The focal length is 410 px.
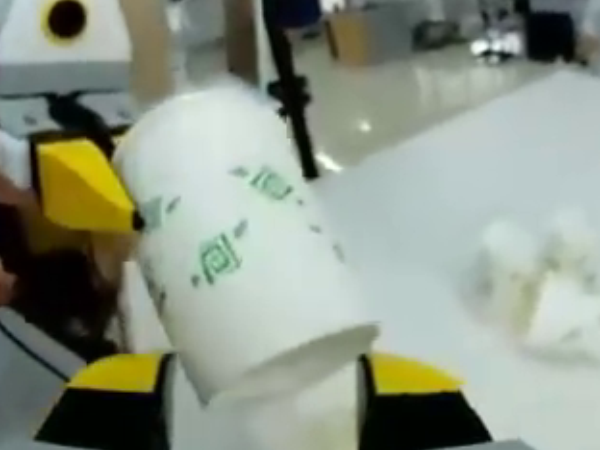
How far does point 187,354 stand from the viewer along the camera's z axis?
0.350 feet

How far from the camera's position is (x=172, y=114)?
0.117m

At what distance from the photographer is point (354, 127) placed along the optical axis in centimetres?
337.9

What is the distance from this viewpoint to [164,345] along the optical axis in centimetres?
42.3

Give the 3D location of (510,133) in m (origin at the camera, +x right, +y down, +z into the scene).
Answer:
(0.409, -0.163, 0.697)

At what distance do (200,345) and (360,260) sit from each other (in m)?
0.401

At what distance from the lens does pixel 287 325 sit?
9.6 centimetres

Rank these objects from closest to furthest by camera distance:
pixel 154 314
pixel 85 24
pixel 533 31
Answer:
pixel 85 24 → pixel 154 314 → pixel 533 31

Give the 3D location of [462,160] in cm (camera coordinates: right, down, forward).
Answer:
(27.9, -10.3, 65.2)

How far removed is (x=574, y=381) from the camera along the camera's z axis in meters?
0.266

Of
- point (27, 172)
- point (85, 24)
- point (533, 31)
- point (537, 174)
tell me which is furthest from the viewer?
point (533, 31)

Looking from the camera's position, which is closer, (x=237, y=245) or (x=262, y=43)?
(x=237, y=245)

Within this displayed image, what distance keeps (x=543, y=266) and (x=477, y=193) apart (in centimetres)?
25.4

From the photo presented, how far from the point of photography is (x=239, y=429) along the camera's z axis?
0.317 meters

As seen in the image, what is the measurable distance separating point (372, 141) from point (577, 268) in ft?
9.389

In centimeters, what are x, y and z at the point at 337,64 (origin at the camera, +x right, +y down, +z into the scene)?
(55.0, -220.2, 532.3)

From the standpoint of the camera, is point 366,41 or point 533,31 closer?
point 533,31

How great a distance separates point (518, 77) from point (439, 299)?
4.149m

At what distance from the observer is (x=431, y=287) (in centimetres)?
41.9

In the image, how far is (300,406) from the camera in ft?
1.076

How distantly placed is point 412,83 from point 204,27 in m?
3.201

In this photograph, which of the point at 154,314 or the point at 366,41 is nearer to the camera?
the point at 154,314

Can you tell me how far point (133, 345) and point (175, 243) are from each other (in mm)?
386
